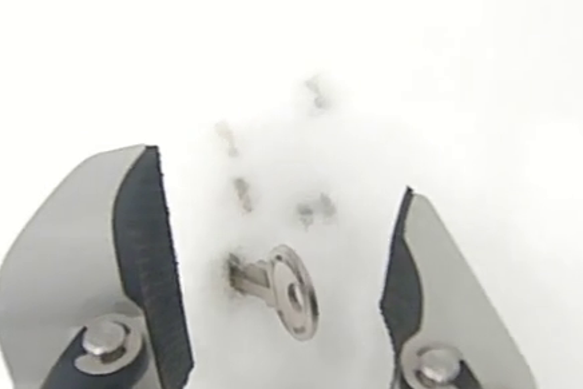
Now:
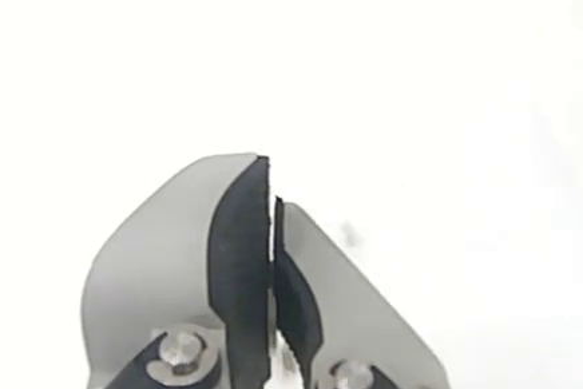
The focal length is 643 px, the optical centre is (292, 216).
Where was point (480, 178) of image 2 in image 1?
[508, 7]
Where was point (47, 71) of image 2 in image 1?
out of view
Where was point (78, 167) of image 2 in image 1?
out of view
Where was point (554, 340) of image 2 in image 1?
out of view
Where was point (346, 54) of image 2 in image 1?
out of view
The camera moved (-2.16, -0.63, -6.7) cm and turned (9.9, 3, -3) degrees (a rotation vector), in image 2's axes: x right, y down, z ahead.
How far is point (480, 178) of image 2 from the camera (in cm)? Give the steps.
In image 1: (508, 7)
Lens distortion: small
Corrected for the turn = (508, 7) rotated by (-9.9, -3, 3) degrees = (471, 137)
Shift in y = 137 - 178 = -41 px
Pixels from centre = 137 - 216 = -79 px
Depth = (focal length * move down - pixels from centre * move ahead) / shift = (643 * (-0.63) - (-79) * (-6.7)) / (-41) = (-405.09 - 529.3) / (-41) = -934.39 / (-41) = 22.8 cm
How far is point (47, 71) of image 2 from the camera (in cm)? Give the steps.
In image 1: out of view, so can't triangulate
Estimated depth ≈ 25.5 cm
